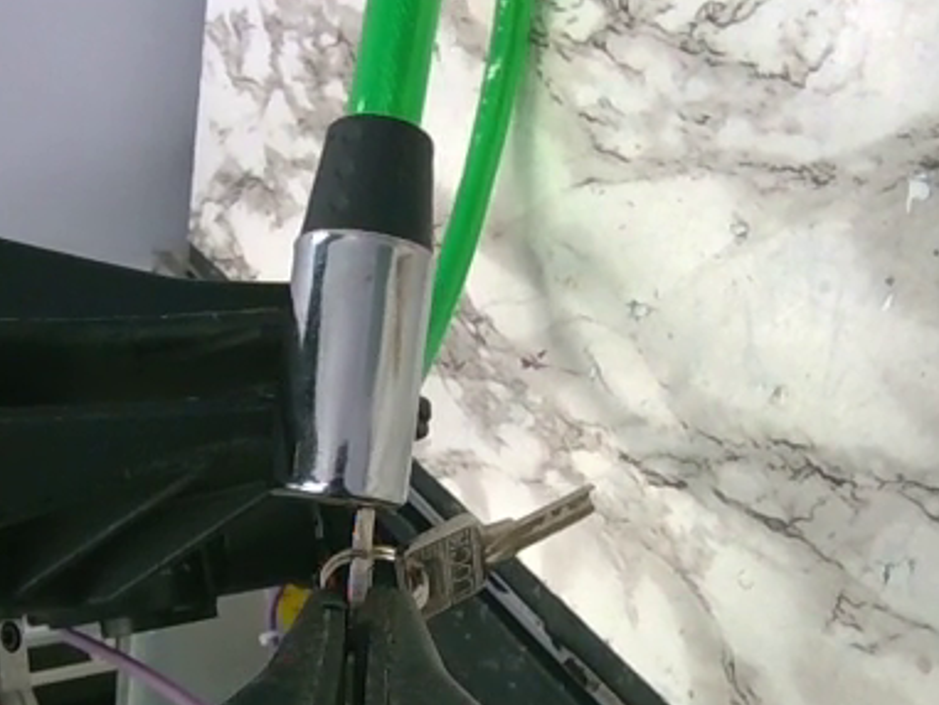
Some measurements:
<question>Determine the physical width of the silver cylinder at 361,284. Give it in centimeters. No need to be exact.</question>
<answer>2 cm or so.</answer>
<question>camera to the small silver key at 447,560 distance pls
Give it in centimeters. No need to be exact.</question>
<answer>Looks like 16 cm.</answer>
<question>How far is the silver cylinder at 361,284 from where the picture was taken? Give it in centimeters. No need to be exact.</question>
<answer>Maybe 14 cm.</answer>
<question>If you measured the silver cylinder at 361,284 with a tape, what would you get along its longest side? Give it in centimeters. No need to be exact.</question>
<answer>It's 4 cm long.</answer>
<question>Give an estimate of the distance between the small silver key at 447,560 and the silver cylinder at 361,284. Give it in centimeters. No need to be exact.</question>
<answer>Best guess: 5 cm.</answer>
